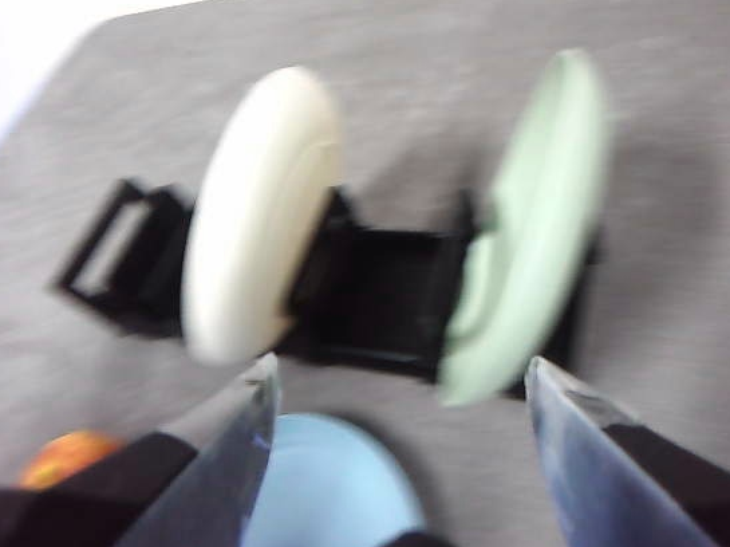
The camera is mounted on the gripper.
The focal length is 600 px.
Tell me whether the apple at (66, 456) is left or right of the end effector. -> left
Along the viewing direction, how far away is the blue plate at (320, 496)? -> ~38.0 cm
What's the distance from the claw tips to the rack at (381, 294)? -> ~31.9 cm
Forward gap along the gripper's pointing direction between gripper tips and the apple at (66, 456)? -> ~20.4 cm
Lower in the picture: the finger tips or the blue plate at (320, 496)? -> the blue plate at (320, 496)
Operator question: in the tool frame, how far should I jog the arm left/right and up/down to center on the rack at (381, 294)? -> left by 1.8 cm, down by 11.5 cm
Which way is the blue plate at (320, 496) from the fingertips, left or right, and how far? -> left by 5.3 cm
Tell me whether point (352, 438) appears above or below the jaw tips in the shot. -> below
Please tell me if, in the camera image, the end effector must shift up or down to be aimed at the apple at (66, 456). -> down
